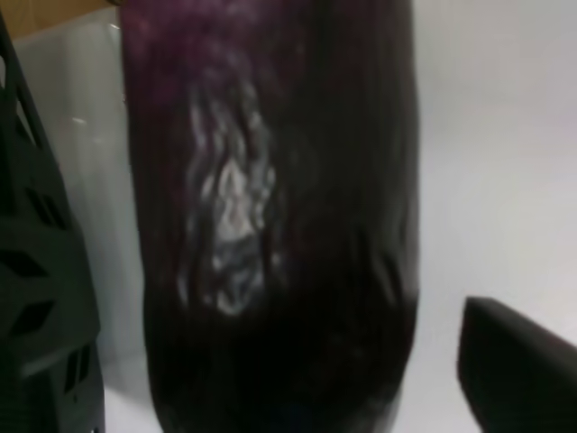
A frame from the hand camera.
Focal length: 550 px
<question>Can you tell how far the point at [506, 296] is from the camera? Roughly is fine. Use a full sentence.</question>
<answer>The estimated depth of the point at [506, 296] from the camera is 24 cm.</answer>
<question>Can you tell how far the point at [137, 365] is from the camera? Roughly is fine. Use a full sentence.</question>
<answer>The estimated depth of the point at [137, 365] from the camera is 46 cm.</answer>
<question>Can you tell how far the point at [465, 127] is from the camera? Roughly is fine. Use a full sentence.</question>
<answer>The estimated depth of the point at [465, 127] from the camera is 24 cm.</answer>
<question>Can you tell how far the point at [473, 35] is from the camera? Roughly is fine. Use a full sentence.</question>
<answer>The estimated depth of the point at [473, 35] from the camera is 24 cm.</answer>
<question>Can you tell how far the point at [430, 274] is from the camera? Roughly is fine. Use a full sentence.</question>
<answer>The estimated depth of the point at [430, 274] from the camera is 25 cm.</answer>
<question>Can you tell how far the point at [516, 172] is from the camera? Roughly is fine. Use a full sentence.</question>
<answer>The estimated depth of the point at [516, 172] from the camera is 24 cm.</answer>
